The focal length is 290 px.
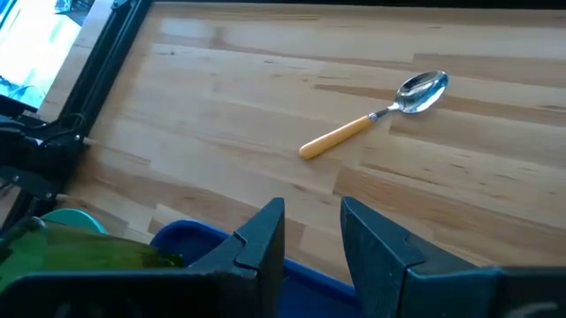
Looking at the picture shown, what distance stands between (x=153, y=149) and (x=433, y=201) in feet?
1.368

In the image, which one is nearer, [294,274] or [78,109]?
[294,274]

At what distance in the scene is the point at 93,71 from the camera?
0.562 meters

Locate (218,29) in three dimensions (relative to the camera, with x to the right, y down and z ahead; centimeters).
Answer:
(-12.1, -22.8, 49.8)

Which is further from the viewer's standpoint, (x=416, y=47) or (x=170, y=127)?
(x=170, y=127)

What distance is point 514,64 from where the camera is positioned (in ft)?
1.059

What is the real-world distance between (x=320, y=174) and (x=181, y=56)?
342 mm

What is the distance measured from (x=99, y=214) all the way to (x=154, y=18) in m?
0.387

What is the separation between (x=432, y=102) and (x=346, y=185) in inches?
5.47

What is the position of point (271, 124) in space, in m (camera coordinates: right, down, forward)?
(-0.023, -0.051, 0.408)

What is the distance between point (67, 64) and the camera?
0.611 meters

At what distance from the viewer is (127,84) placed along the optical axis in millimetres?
539

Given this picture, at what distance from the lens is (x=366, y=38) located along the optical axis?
1.297 feet

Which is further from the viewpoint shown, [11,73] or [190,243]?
[11,73]

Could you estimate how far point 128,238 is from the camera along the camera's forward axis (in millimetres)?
436

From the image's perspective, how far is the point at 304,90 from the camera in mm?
406

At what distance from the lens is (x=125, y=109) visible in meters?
0.521

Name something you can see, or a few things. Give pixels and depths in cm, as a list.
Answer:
- spoon (371,119): 35.6 cm
